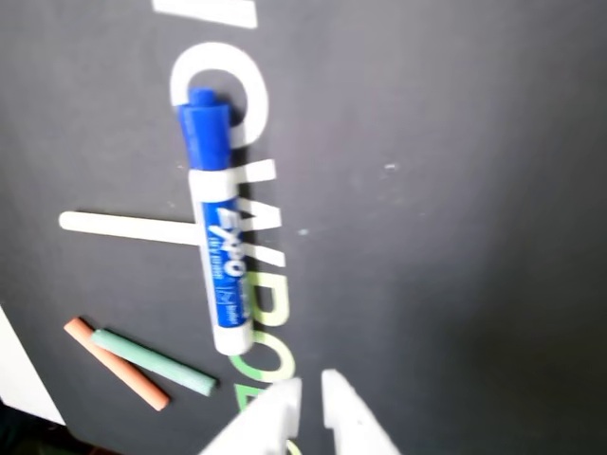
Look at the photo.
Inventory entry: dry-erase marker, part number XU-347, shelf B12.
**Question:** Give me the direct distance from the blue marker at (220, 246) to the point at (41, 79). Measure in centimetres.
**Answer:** 11.1

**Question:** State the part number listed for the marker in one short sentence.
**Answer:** The marker's part number is XU-347.

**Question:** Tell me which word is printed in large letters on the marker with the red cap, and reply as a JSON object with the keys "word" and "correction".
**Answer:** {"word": "EXPO", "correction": "The marker's cap is blue, not red."}

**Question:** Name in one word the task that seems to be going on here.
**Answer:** Grasping

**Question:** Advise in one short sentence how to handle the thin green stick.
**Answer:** Hold it lightly around its middle, since a thin stick like this could snap under pressure.

